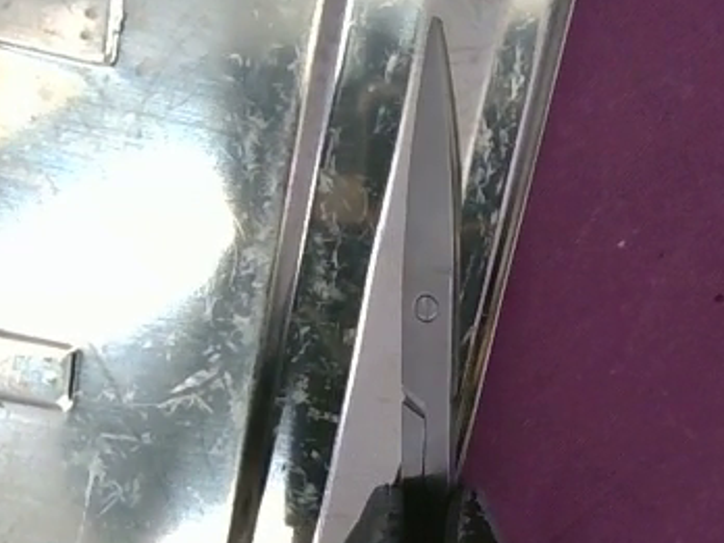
### depth of the spot at pixel [132, 265]
(Unit: centimeters) Number only.
14.8

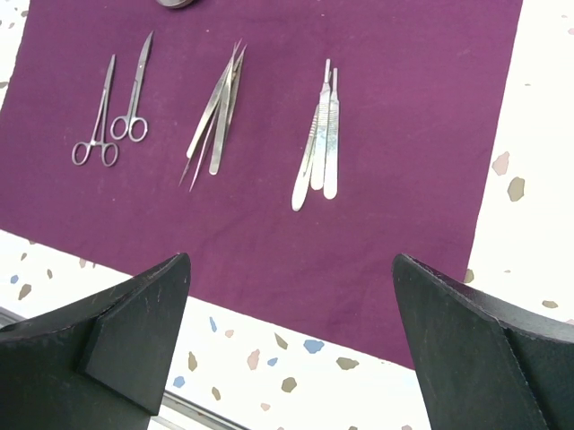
### depth of the spot at pixel [522, 100]
(Unit: centimeters) Number only.
27.9

